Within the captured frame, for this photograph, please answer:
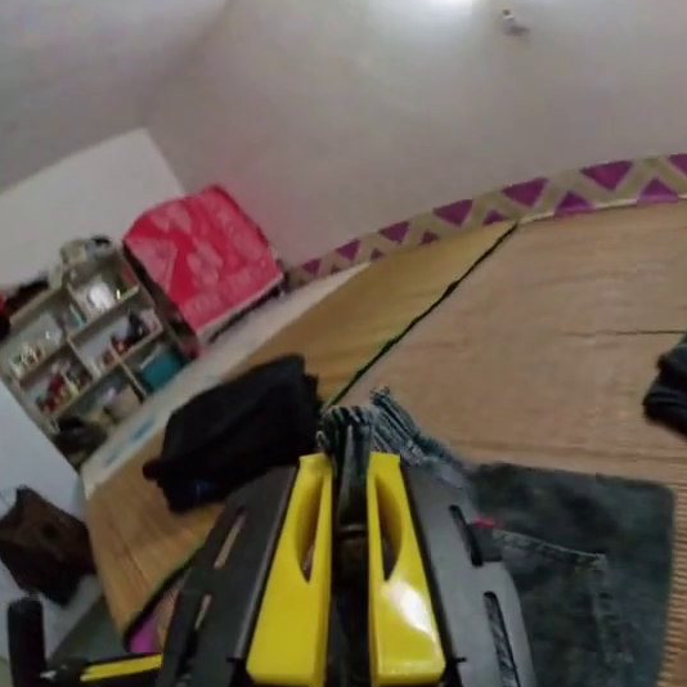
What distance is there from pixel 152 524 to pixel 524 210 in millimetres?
2070

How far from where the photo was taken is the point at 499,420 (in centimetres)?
48.5

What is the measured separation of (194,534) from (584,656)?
63.3 centimetres

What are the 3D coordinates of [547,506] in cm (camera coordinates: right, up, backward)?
(21.2, -15.4, -31.0)

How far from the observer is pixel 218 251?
9.596 ft

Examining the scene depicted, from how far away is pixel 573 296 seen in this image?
740mm

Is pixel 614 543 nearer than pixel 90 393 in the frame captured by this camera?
Yes

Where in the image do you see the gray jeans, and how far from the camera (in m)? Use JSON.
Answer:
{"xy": [567, 562], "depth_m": 0.244}

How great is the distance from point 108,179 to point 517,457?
12.466 ft

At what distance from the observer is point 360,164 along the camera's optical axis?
2242mm

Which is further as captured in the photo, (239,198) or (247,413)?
(239,198)

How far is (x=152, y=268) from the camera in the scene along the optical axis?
2.652 meters

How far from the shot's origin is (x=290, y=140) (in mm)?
2433

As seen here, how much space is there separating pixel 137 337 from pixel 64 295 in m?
0.732

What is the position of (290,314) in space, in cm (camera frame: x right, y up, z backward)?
(-31.5, 17.8, -219.2)

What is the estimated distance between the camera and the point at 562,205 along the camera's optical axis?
5.303ft

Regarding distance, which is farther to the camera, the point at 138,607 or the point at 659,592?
the point at 138,607

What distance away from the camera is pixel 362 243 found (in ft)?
8.467
